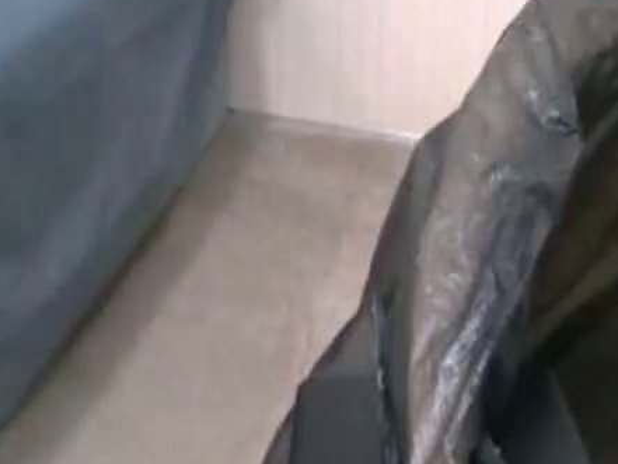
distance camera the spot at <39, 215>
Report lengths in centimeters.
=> 69.2
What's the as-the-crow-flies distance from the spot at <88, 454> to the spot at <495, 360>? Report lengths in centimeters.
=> 68.8
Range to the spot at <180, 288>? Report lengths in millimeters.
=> 923
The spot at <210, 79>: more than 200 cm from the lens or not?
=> No
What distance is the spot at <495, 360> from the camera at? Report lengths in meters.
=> 0.113
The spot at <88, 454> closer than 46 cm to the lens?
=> No
